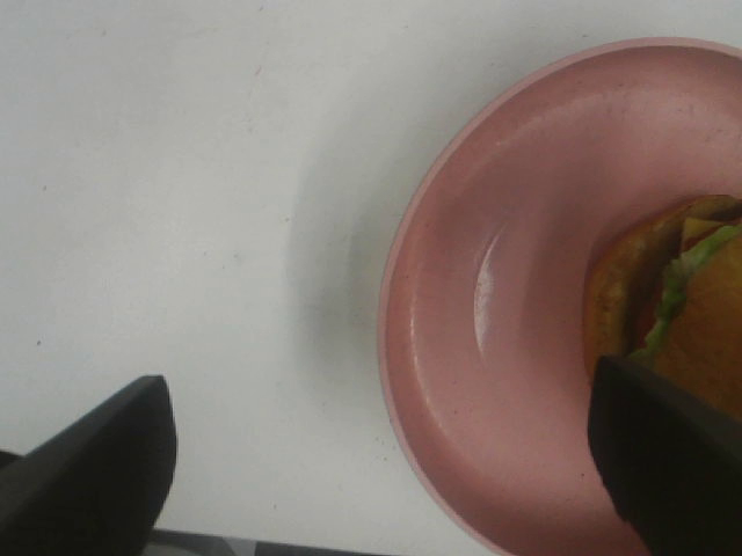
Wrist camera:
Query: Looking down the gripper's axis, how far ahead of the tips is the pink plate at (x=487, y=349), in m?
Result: The pink plate at (x=487, y=349): 0.110m.
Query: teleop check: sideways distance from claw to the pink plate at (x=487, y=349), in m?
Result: Estimate: 0.051m right.
